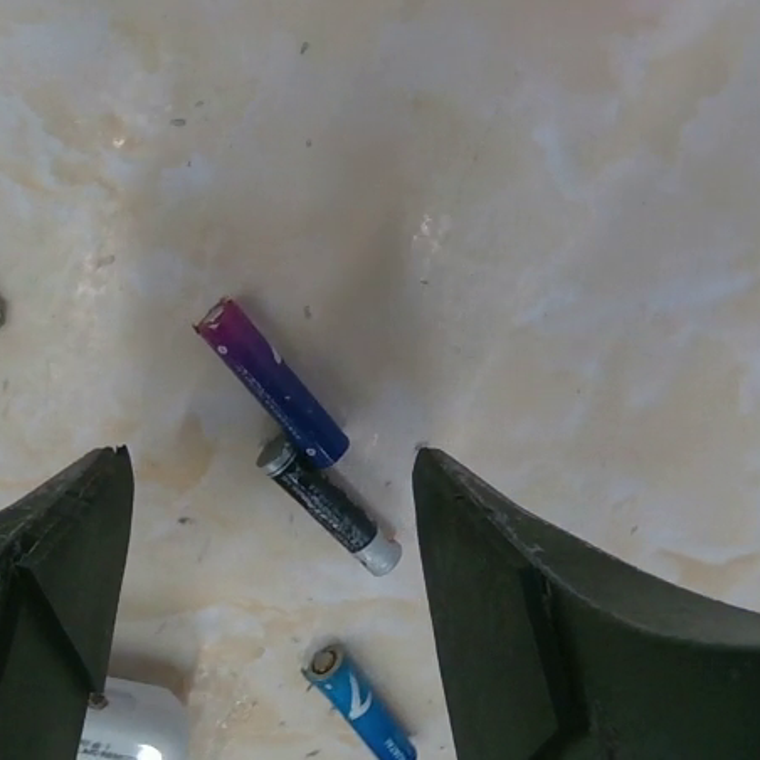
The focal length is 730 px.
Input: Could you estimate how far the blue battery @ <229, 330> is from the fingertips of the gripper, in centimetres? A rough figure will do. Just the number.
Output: 3
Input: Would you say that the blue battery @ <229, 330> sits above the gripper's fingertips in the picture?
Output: yes
